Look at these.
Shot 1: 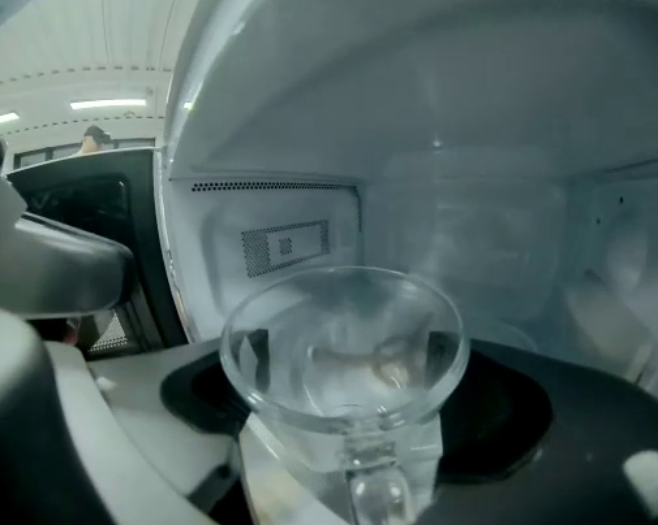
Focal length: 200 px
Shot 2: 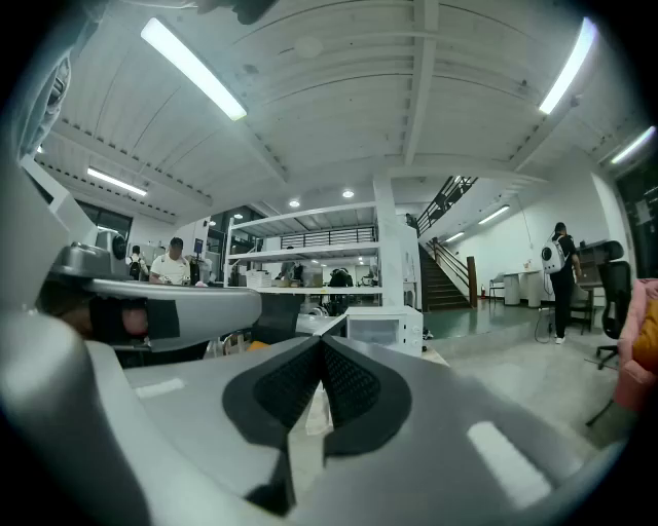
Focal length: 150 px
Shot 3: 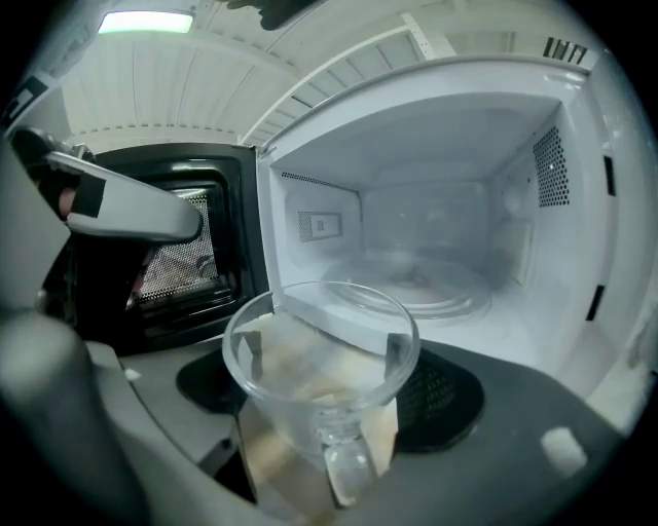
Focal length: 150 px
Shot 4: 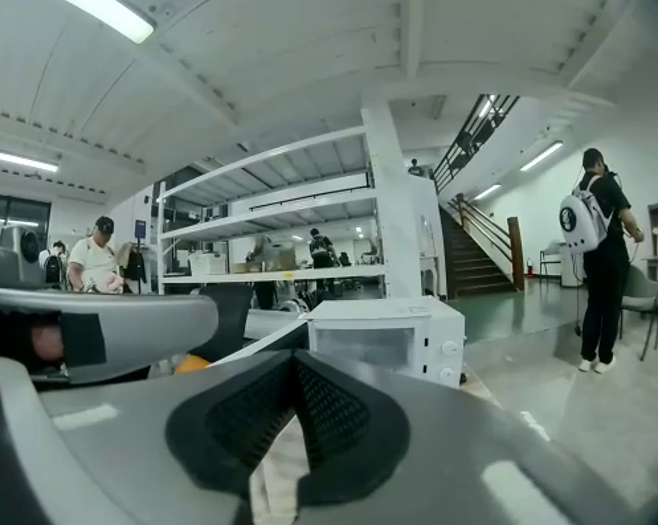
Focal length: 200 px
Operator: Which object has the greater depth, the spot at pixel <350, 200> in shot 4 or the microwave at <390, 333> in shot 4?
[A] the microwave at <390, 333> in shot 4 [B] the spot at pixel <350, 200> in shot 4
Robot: B
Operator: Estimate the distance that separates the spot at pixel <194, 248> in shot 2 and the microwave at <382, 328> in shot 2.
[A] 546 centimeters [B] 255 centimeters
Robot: A
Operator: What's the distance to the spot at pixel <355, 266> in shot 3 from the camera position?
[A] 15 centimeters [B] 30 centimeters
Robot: B
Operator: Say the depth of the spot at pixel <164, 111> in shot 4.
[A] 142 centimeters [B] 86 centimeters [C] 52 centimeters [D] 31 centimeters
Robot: A
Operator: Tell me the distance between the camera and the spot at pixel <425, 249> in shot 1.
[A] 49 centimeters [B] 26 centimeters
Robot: B
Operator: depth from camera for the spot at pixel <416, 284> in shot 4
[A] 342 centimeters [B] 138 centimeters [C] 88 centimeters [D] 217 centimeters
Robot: B
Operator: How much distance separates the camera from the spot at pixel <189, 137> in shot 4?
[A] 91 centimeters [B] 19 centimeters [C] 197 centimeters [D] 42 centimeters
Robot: C
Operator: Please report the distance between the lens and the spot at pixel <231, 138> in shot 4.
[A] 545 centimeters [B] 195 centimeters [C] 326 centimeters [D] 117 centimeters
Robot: B
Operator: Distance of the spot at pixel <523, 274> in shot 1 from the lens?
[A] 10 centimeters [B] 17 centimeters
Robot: B
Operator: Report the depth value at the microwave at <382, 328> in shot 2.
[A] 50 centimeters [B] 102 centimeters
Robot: B
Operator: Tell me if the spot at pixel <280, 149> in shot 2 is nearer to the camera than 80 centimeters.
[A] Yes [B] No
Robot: B
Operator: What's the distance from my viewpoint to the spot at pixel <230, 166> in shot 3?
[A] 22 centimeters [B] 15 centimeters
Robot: B
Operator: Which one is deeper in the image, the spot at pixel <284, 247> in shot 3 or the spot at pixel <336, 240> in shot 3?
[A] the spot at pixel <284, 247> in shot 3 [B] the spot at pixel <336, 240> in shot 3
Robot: B
